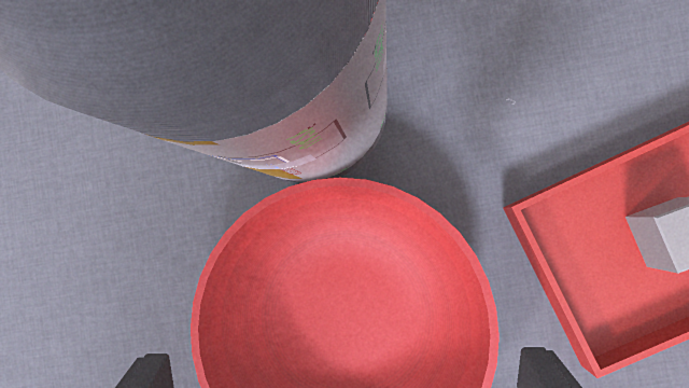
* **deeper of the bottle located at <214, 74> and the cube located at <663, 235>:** the cube
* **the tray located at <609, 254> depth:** 18.7 centimeters
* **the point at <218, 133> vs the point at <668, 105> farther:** the point at <668, 105>
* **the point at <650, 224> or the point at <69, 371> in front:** the point at <650, 224>
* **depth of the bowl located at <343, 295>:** 19.6 centimeters
